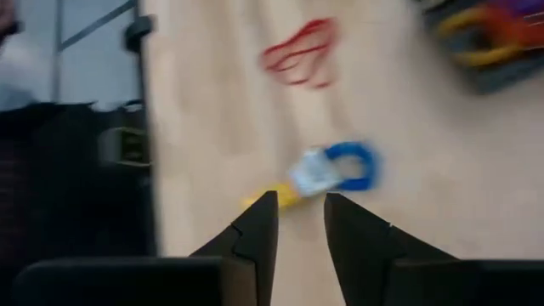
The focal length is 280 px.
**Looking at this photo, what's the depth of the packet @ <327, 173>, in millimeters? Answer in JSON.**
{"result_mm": 241}

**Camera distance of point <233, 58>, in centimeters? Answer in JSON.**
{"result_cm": 32.0}

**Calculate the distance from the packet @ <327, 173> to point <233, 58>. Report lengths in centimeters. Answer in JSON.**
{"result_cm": 17.9}

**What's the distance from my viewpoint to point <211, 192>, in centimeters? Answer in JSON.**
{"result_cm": 29.9}

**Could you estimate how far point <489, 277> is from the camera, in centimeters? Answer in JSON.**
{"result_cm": 3.5}

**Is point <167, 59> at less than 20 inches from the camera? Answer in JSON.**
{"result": true}

